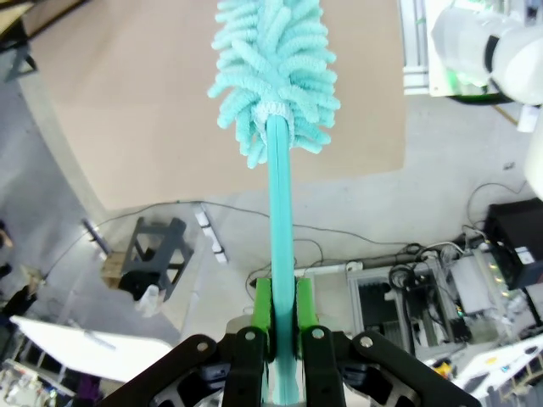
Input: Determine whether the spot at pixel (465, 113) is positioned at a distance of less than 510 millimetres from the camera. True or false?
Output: False
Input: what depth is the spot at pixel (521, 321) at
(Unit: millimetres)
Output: Close to 2070 millimetres.
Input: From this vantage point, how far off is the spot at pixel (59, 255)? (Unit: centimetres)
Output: Estimated at 218.3 centimetres.
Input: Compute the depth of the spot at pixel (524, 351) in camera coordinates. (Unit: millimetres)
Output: Somewhere near 1163 millimetres.
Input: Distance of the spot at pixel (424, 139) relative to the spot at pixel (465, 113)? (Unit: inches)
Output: 9.8 inches
